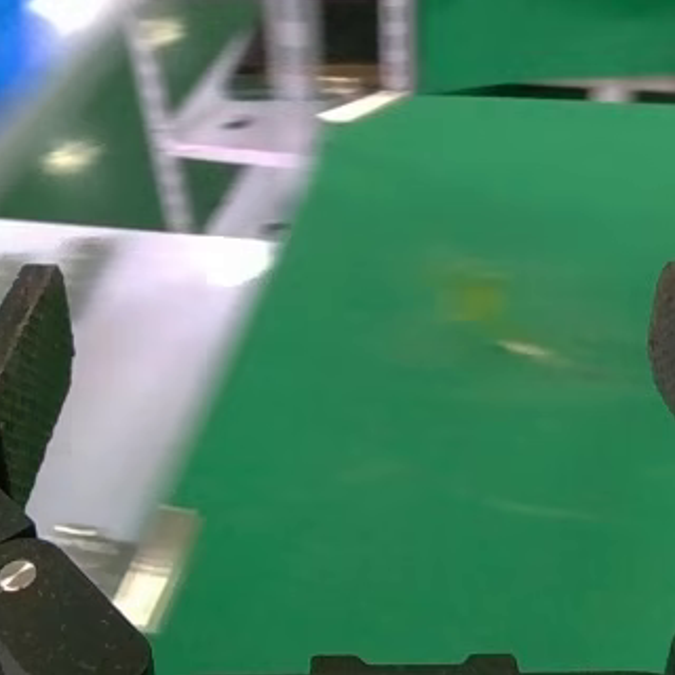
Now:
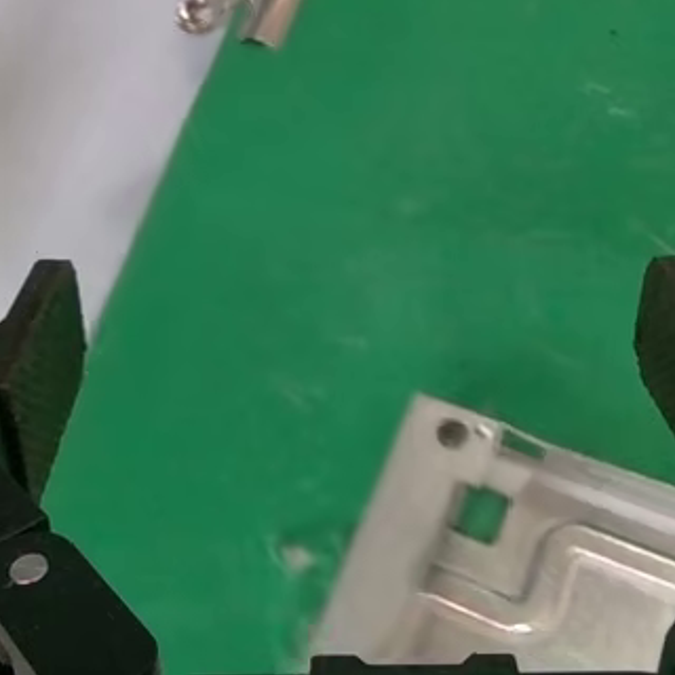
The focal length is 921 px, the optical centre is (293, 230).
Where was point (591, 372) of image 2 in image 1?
out of view
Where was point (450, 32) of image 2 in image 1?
[276, 612]
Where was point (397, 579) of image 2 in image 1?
out of view
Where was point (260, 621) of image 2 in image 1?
out of view
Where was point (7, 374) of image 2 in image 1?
on the gripper
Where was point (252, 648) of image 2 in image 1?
out of view
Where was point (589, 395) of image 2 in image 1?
out of view
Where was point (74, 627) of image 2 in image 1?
on the gripper
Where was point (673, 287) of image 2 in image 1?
on the gripper
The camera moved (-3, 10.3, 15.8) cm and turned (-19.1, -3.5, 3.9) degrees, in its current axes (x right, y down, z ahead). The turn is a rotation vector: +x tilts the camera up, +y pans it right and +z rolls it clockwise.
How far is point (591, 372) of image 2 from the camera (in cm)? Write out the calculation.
In image 1: out of view, so can't triangulate
Depth by eye ≈ 26.4 cm
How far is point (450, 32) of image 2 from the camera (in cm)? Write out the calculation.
In image 1: (276, 612)
Lens distortion: small
Without the rotation = (276, 612) rotated by (19.1, 3.5, -3.9) degrees = (346, 284)
Disparity in y = 284 − 32 = 252 px
Pixels from centre = 284 − 230 = 54 px
Depth = (focal length × move down − pixels from centre × move ahead) ÷ disparity = (921 × 10.3 − 54 × 15.8) ÷ 252 = (9486.3 − 853.2) ÷ 252 = 8633.1 ÷ 252 = 34.3 cm
